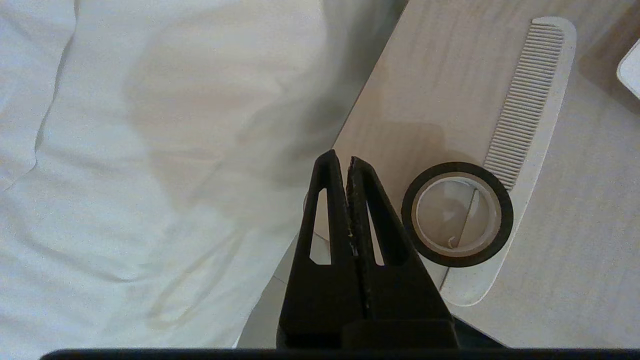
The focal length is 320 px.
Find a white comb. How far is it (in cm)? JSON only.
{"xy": [523, 131], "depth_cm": 17.7}
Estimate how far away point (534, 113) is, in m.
0.18
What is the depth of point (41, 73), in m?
0.16
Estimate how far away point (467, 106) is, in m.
0.19
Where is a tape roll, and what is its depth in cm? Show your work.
Pixel: (463, 256)
Opposite edges: (433, 166), (483, 261)
Size in pixels = √((483 - 433)² + (261 - 166)²) = 107 px
Real size ≈ 5.7 cm
Distance = focal length × real size / size in pixels = 320 × 5.7 / 107 = 17.0 cm
